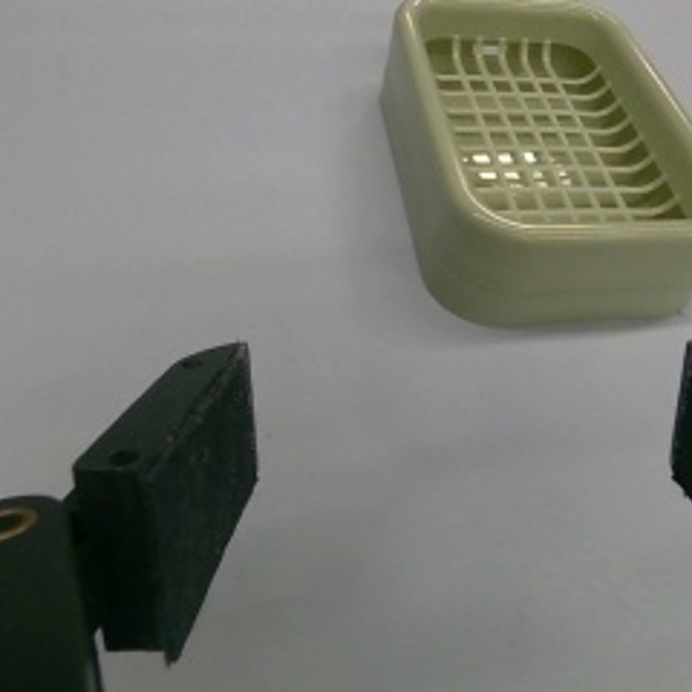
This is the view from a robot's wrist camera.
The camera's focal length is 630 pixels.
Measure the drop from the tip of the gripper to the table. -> 0.040 metres
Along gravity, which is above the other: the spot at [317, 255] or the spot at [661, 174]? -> the spot at [661, 174]
